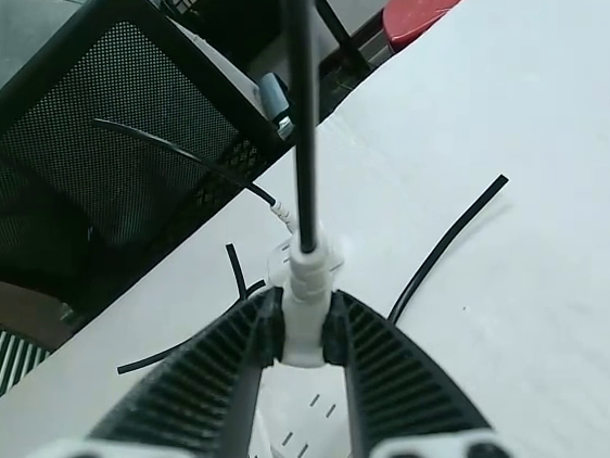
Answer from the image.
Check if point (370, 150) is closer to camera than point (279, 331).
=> Nope
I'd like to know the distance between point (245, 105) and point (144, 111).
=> 15.5 cm
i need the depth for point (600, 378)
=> 19.4 cm
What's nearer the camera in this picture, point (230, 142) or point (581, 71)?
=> Point (581, 71)
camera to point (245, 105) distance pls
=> 74.2 cm
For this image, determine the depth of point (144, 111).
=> 64.8 cm
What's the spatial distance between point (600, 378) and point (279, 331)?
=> 14.6 cm
